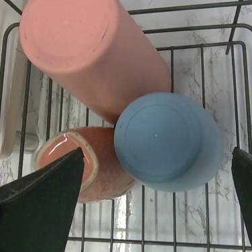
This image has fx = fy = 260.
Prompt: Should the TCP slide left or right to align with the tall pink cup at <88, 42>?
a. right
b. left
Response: b. left

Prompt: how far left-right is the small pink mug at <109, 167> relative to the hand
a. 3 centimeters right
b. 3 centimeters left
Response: b. 3 centimeters left

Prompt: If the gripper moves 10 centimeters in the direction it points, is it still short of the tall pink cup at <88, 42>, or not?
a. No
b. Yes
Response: a. No

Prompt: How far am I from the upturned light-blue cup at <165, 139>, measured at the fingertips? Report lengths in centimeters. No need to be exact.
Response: 1 centimeter

